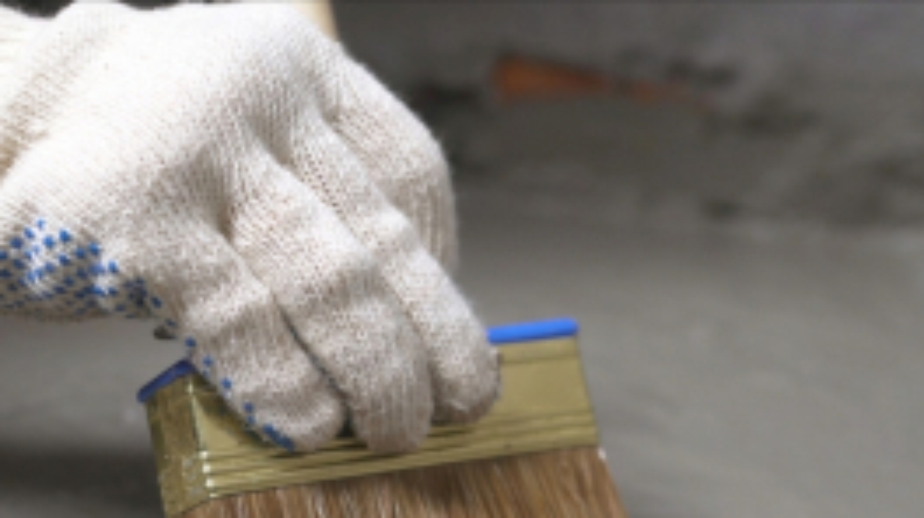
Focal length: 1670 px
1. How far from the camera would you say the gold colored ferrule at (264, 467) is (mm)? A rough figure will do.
approximately 493mm
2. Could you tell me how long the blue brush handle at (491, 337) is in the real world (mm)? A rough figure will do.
approximately 144mm
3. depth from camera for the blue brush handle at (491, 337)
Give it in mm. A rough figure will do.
approximately 532mm
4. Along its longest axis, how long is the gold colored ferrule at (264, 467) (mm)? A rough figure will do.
approximately 130mm
